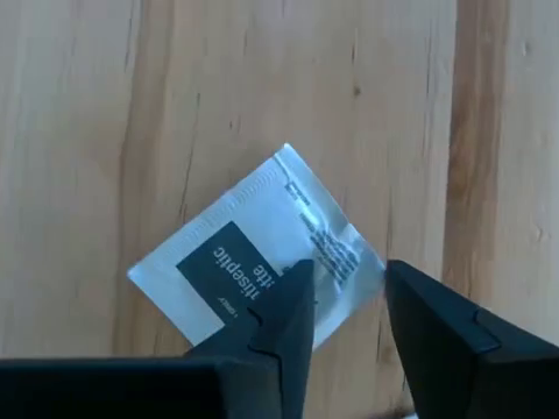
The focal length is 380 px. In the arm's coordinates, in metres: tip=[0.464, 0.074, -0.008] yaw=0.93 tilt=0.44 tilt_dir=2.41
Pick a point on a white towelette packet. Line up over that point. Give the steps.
White towelette packet: pixel (274, 225)
Spot straight below the gripper: (356, 274)
Gap right in the image ≈ -0.022 m
Gap up in the image ≈ 0.013 m
Image right, in the arm's axes = (cos(yaw), sin(yaw)) = (cos(0.93), sin(0.93)) = (0.598, 0.802)
Image up, in the arm's axes = (-sin(yaw), cos(yaw)) = (-0.802, 0.598)
Move = gap right * image right + gap up * image up = -0.022 * (0.598, 0.802) + 0.013 * (-0.802, 0.598) = (-0.024, -0.010) m
Goal = tip + move = (0.464, 0.074) + (-0.024, -0.010) = (0.440, 0.064) m
Length of the move = sqrt((-0.024)^2 + (-0.010)^2) = 0.026 m
Lined up before moving (within 0.02 m)? 0.026 >= 0.02, so no
